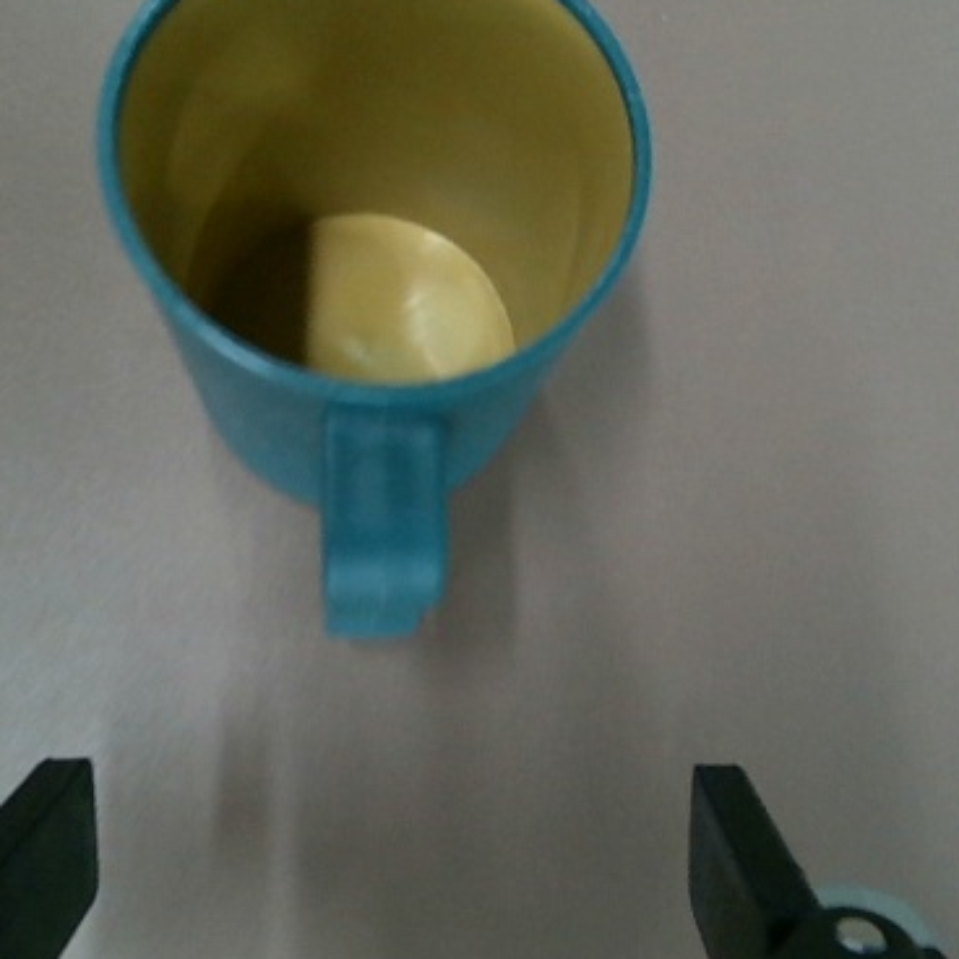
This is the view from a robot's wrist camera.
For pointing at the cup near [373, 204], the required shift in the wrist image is up.
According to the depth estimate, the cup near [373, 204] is 23.4 centimeters from the camera.
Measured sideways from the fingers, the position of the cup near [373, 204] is 1.0 centimeters left.
